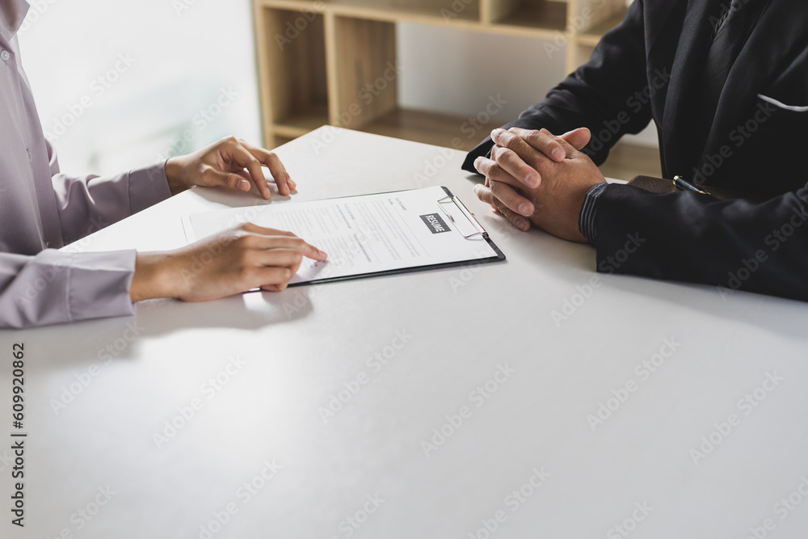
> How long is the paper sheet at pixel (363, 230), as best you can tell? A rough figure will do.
290mm.
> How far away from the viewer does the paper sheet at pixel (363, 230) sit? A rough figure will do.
1111mm.
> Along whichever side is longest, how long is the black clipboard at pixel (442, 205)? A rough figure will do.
292mm.
